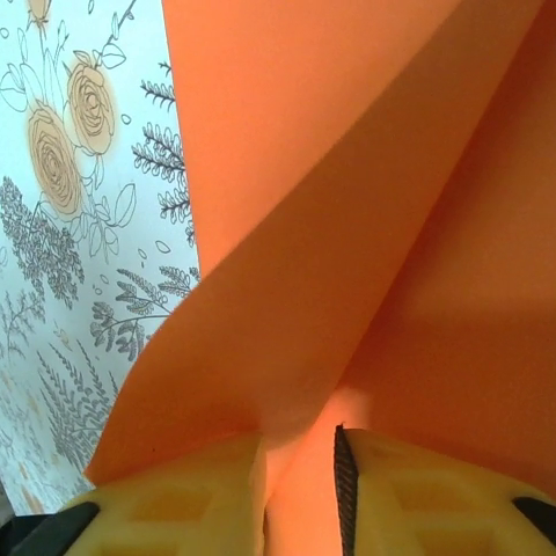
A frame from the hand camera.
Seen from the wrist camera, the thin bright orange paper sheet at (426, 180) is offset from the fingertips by 2.0 cm to the right.
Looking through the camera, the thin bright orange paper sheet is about 7.3 cm away.
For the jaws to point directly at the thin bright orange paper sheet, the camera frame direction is up.
